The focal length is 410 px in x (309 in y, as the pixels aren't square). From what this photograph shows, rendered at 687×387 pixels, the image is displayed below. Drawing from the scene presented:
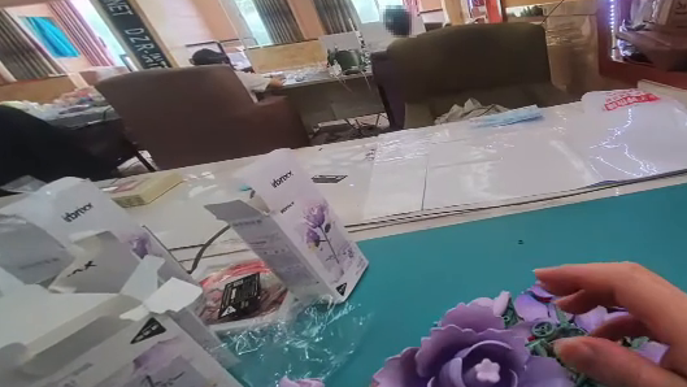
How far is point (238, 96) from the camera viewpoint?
3.357 meters

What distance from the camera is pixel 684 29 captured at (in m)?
0.857

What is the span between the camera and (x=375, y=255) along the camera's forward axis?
2.035 feet

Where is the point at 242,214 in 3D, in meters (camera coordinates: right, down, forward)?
(-0.095, 0.026, 0.474)

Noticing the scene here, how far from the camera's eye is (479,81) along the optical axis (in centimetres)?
173.3

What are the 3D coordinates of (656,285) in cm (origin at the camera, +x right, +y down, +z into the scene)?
(13.9, 5.8, 15.7)

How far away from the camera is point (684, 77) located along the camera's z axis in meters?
0.854

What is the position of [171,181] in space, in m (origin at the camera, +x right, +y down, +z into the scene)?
(-0.458, -0.054, 1.379)

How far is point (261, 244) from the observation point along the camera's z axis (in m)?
0.499

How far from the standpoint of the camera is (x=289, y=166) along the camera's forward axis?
0.503 meters

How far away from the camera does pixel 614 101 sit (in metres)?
0.923

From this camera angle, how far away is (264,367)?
47.5cm

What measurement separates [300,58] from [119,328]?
329.48 inches
